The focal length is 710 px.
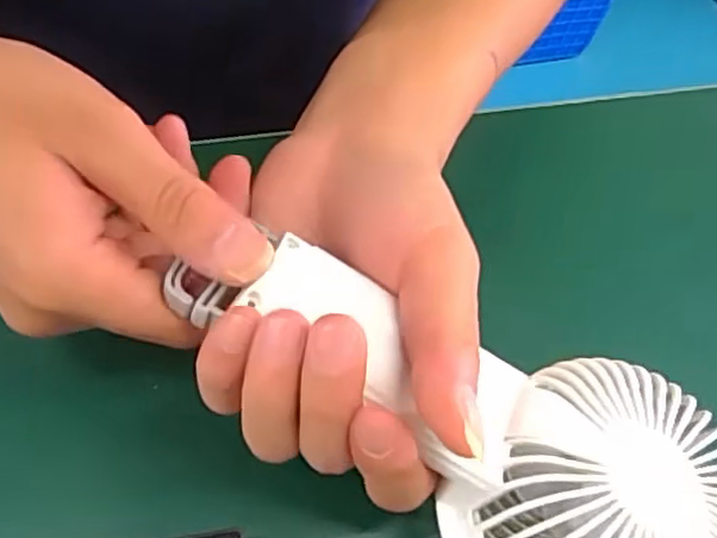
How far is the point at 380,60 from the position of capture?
0.277 meters

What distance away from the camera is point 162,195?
0.637 feet

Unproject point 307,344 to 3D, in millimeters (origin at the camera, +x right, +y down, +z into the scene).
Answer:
(-13, 20, 181)

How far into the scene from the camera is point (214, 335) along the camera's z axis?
19.0 cm

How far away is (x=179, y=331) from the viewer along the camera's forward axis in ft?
0.675

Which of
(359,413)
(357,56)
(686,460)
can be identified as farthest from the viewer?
(357,56)

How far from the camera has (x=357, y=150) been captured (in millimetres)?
237

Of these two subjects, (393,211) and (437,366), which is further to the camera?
(393,211)

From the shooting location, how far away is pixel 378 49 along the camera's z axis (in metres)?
0.282

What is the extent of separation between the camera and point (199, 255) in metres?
0.194

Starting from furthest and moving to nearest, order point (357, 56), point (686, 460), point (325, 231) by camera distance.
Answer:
point (357, 56)
point (325, 231)
point (686, 460)

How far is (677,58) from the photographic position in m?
1.618

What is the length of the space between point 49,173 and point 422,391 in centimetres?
11.6

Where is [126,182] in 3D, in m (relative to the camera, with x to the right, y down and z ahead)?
(-0.065, -0.024, 0.194)

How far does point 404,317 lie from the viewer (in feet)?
0.662

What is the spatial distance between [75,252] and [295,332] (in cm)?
6.4

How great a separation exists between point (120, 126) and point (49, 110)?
0.78 inches

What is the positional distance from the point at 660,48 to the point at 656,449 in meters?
1.630

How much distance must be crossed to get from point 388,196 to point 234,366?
0.071 meters

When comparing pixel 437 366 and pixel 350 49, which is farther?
pixel 350 49

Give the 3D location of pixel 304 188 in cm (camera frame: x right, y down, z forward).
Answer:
(-1.9, -2.7, 23.8)

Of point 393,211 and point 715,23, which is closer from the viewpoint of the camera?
point 393,211

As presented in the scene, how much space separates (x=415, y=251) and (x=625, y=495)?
8.6 centimetres
